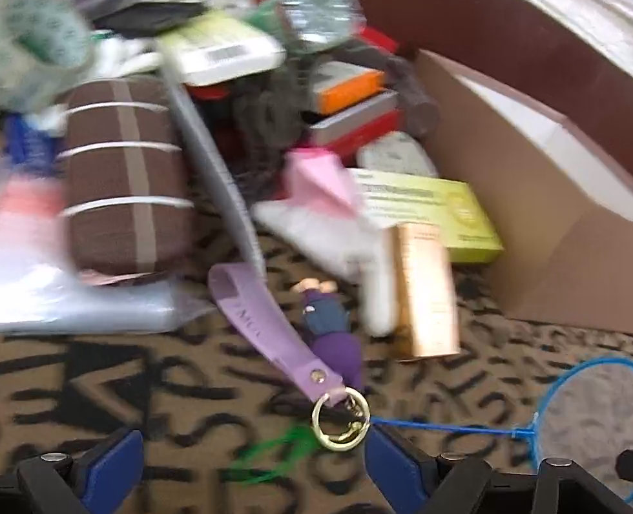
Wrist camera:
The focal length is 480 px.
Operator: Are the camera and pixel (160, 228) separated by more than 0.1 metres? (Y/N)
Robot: Y
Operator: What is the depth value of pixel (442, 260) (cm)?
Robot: It's about 29.6 centimetres away.
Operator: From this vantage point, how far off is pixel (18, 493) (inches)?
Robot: About 2.9 inches.
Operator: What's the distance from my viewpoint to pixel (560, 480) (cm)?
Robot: It's 8.3 centimetres away.
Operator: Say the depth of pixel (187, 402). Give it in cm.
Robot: Looks like 20.8 centimetres.
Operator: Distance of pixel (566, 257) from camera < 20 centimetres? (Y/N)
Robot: N
